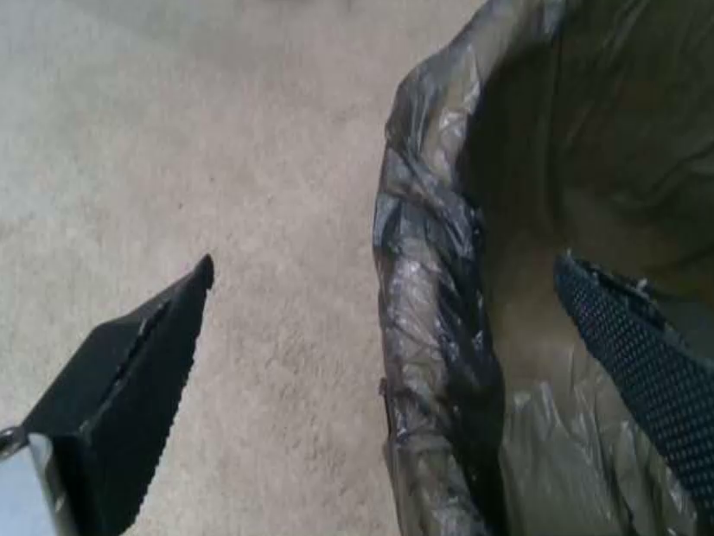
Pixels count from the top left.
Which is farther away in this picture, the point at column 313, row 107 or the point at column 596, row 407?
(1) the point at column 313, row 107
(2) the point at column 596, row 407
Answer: 1
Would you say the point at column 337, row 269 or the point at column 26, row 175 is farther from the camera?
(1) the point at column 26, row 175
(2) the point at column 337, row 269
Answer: 1
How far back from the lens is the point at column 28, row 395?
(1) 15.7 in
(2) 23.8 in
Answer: 1
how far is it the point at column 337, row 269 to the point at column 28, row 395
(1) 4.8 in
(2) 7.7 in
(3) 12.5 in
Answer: 3
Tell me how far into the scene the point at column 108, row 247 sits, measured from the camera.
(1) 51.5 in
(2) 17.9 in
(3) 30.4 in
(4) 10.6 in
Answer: 2
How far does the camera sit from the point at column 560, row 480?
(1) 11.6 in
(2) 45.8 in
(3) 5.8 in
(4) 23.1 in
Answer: 1
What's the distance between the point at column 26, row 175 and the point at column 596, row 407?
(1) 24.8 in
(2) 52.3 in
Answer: 1
